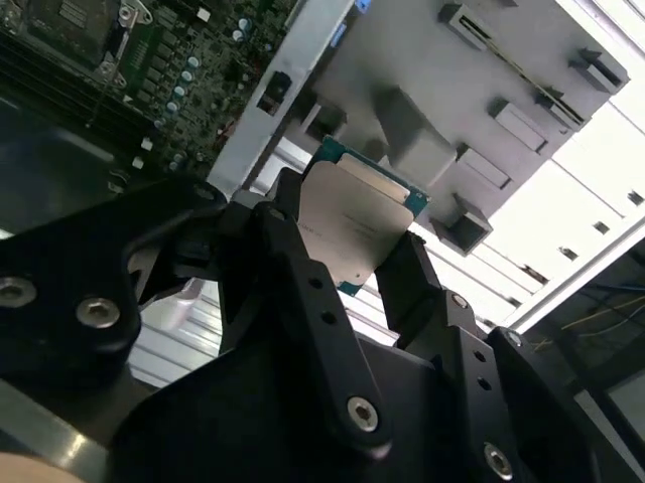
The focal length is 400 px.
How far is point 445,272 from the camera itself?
1.420 ft

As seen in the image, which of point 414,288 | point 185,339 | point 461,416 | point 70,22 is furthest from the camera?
point 185,339

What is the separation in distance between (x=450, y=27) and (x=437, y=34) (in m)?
0.02

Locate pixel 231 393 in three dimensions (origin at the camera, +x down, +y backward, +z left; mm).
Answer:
(25, -64, 14)

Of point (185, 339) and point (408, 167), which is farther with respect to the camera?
point (185, 339)

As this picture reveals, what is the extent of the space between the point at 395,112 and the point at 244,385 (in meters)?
0.27

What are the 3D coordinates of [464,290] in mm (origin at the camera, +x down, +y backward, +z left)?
(57, -444, -160)

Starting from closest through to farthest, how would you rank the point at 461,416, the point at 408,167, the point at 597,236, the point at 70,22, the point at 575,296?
the point at 461,416
the point at 408,167
the point at 70,22
the point at 597,236
the point at 575,296

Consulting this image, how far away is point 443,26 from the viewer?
1.011 feet

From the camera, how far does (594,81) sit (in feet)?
1.03

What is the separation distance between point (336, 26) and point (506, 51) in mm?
214

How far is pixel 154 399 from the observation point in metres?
0.06

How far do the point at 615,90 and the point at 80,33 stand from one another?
419mm

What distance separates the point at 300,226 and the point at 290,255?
5.6cm

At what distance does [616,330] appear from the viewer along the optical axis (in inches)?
59.32

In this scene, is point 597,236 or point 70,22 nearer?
point 70,22

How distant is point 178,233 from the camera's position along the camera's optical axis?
0.10 meters

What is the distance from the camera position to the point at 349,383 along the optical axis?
0.213 ft

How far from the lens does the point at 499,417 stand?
0.08 m

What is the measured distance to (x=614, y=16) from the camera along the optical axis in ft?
1.01

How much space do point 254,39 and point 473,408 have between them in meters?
0.31

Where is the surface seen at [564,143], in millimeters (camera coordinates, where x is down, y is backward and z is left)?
(-86, -353, -218)

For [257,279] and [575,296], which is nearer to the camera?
[257,279]
